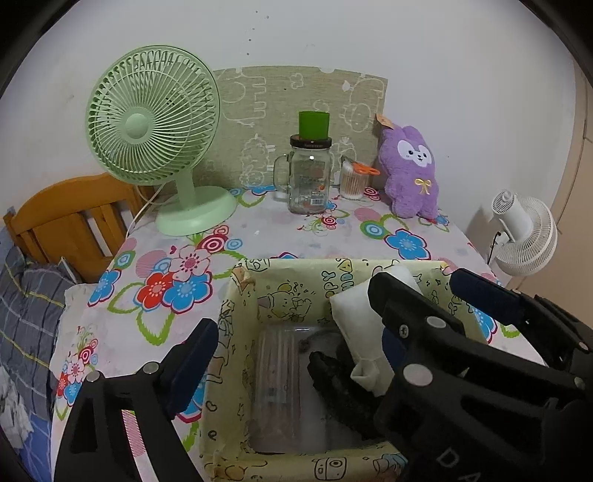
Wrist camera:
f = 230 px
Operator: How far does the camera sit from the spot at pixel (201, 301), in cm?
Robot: 26.5 centimetres.
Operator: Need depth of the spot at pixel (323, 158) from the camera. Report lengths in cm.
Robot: 35.8 centimetres.
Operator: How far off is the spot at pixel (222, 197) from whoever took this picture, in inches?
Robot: 16.8 inches.
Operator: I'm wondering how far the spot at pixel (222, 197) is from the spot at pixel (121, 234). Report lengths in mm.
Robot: 373 millimetres.
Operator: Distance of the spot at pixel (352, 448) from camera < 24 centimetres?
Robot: Yes.
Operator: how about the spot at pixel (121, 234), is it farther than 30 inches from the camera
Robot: No.
